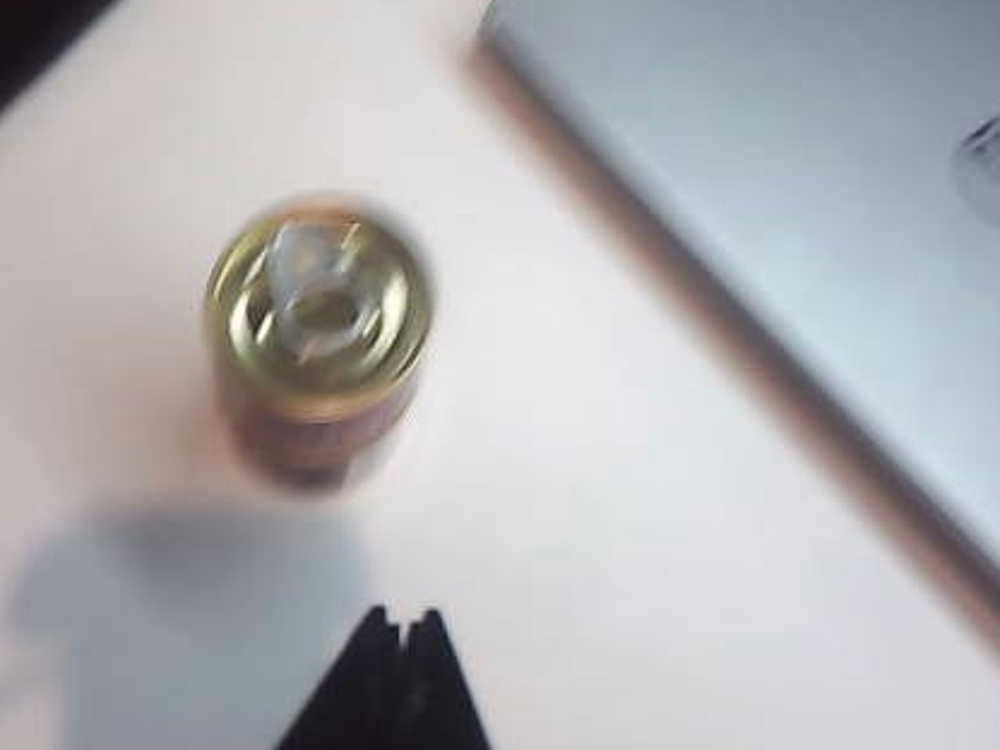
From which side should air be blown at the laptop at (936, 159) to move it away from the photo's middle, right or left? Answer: Left.
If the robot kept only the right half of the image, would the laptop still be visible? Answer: Yes.
